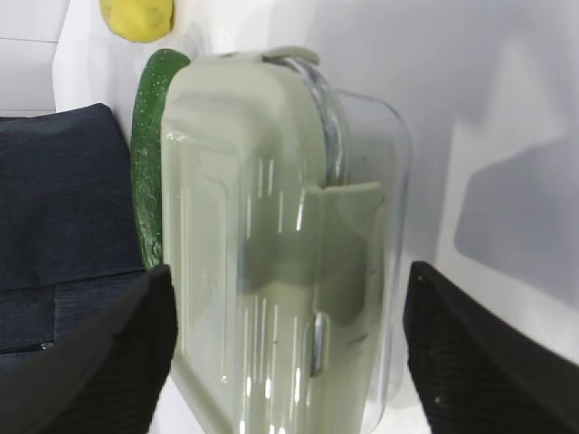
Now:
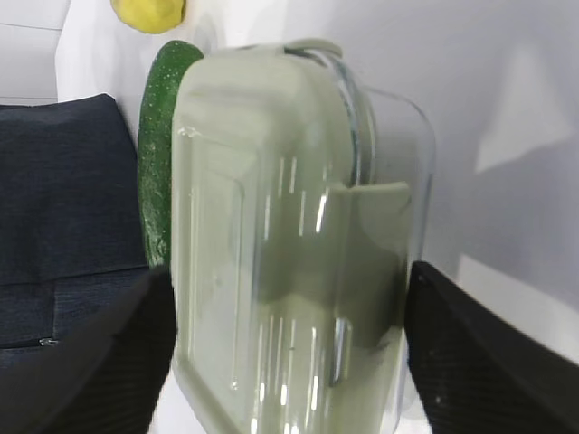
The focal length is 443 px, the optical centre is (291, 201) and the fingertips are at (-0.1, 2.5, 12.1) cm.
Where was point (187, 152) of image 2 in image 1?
[176, 156]
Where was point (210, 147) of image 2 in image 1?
[196, 151]
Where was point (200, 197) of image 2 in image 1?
[189, 199]
